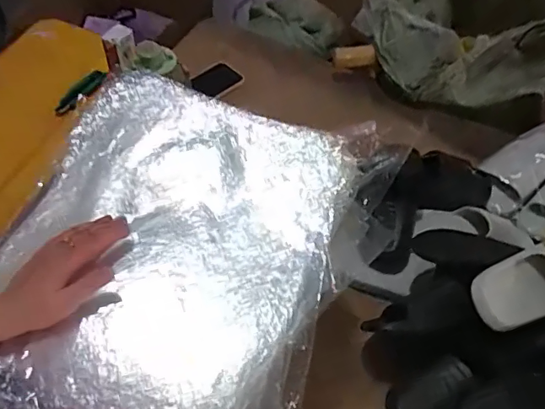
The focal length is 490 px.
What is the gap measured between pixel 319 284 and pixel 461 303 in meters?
0.28

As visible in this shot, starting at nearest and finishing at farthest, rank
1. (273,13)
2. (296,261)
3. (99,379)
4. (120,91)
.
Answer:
(99,379) < (296,261) < (120,91) < (273,13)

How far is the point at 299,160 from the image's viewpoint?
646mm

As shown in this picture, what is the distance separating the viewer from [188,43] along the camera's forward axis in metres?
1.19

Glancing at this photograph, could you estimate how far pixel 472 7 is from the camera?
1442mm

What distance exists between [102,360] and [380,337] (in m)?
0.45

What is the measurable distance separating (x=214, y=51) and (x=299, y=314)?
2.726ft

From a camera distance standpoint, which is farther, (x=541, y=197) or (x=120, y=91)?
(x=541, y=197)

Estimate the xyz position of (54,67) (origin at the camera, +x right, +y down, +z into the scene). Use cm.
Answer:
(-46.6, -28.6, 107.2)

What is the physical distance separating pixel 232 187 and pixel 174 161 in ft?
0.28

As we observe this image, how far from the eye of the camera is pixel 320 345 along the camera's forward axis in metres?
0.79

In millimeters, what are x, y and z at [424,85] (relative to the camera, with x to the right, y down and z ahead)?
(348, -267, 1170)

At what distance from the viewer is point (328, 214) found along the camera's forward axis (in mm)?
608

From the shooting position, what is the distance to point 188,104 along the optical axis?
27.23 inches

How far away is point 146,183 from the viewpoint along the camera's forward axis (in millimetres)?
619

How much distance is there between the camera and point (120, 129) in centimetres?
64.1

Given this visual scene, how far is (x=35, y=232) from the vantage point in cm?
56.1

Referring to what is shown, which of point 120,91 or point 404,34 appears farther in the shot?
point 404,34

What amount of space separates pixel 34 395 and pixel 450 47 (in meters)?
1.11

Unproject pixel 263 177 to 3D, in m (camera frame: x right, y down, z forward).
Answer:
(-0.012, -0.032, 0.635)

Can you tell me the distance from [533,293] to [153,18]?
54.80 inches

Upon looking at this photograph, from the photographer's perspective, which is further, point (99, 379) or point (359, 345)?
point (359, 345)

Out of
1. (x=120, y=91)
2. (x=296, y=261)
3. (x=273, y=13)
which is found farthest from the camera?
(x=273, y=13)
